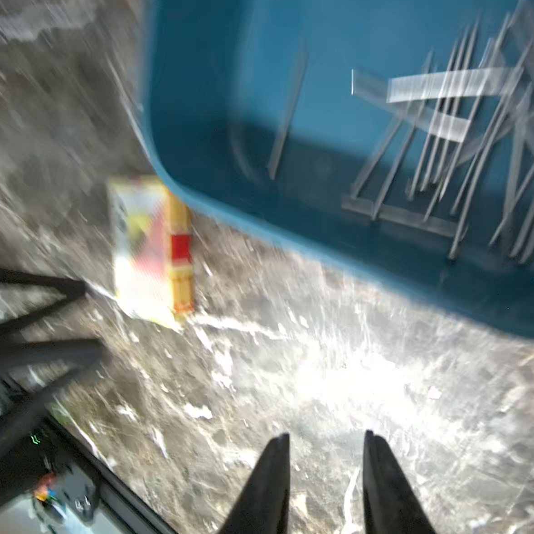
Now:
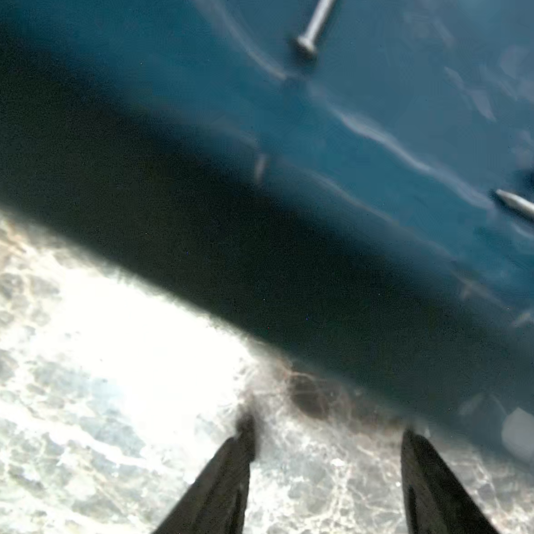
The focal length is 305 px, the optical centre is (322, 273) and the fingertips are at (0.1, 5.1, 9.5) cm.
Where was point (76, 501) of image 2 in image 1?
[262, 364]
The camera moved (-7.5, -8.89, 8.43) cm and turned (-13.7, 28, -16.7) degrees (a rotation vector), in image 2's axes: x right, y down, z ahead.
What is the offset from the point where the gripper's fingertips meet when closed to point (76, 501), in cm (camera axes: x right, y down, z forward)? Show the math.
Same point in image 1: (262, 364)
Lens distortion: small
With the camera's turn undone = (262, 364) rotated by (13.7, -28, 16.7) degrees = (61, 251)
Shift in y = 251 - 501 = -250 px
Pixels from centre = 251 - 273 = -22 px
Depth = (focal length × move down - pixels from centre × move ahead) / shift = (305 × (-8.89) - (-22) × 8.43) / (-250) = (-2711.45 - (-185.46)) / (-250) = -2525.99 / (-250) = 10.1 cm
Right of the camera ≈ -8.2 cm
Down from the camera ≈ 7.1 cm
Offset = (right, down, depth) - fingertips = (-8.2, 7.1, 10.1) - (0.1, 5.1, 9.5) = (-8.3, 2.0, 0.6) cm
Between the fingers? no
